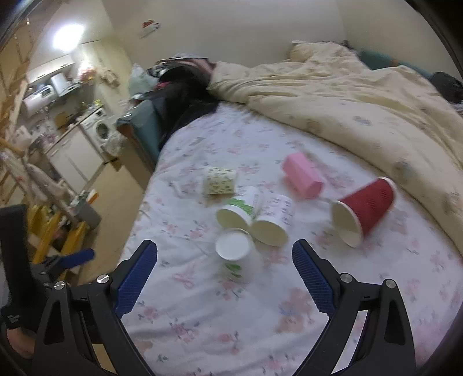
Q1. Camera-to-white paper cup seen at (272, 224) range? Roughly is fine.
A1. 26 cm

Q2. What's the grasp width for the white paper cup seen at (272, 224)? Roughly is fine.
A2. 5 cm

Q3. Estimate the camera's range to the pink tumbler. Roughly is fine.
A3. 34 cm

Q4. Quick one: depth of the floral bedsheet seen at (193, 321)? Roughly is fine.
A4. 23 cm

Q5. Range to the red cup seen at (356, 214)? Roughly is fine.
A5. 21 cm

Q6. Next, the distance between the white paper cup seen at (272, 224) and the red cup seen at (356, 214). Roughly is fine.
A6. 13 cm

